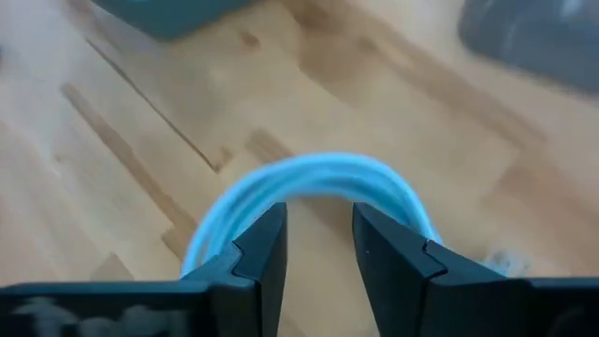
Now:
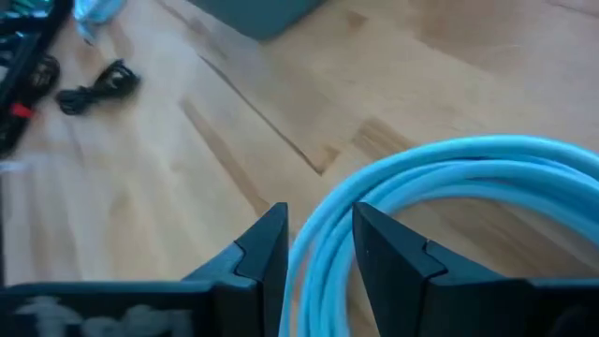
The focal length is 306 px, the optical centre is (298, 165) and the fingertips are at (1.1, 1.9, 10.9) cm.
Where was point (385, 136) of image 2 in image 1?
[272, 144]
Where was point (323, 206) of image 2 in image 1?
[221, 201]
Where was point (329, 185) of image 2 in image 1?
[225, 183]
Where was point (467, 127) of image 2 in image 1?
[334, 147]
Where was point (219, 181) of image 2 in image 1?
[116, 176]
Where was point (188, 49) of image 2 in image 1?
[69, 27]
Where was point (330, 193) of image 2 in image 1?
[227, 190]
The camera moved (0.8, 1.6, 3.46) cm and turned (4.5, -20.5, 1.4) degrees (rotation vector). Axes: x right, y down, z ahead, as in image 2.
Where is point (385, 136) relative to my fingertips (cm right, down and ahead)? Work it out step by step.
Same point in image 1: (272, 144)
Lens distortion: small
Corrected for the turn = (272, 144) rotated by (-4.5, 20.5, -1.4) degrees = (383, 167)
Disparity in y = 167 - 136 = 31 px
Pixels from centre = 167 - 165 = 2 px
Depth = (focal length × move down - pixels from centre × move ahead) / disparity = (306 × 1.6 - 2 × 3.46) / 31 = (489.6 - 6.92) / 31 = 482.68 / 31 = 15.6 cm
Right of the camera = (x - centre x) × depth / focal length = (385 - 298) × 15.6 / 306 = 4.4 cm
Down from the camera = (y - centre y) × depth / focal length = (136 - 165) × 15.6 / 306 = -1.5 cm
Offset = (right, down, depth) - fingertips = (4.4, -1.5, 15.6) - (1.1, 1.9, 10.9) = (3.3, -3.4, 4.7) cm
Between the fingers? no
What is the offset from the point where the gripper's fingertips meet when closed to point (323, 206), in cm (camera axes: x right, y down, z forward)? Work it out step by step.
Same point in image 1: (221, 201)
Lens distortion: small
Corrected for the turn = (221, 201) rotated by (-4.5, 20.5, -1.4) degrees = (333, 225)
Disparity in y = 225 - 206 = 19 px
Pixels from centre = 225 - 165 = 60 px
Depth = (focal length × move down - pixels from centre × move ahead) / disparity = (306 × 1.6 - 60 × 3.46) / 19 = (489.6 - 207.6) / 19 = 282 / 19 = 14.8 cm
Right of the camera = (x - centre x) × depth / focal length = (323 - 298) × 14.8 / 306 = 1.2 cm
Down from the camera = (y - centre y) × depth / focal length = (206 - 165) × 14.8 / 306 = 2.0 cm
Offset = (right, down, depth) - fingertips = (1.2, 2.0, 14.8) - (1.1, 1.9, 10.9) = (0.1, 0.1, 3.9) cm
Between the fingers? no
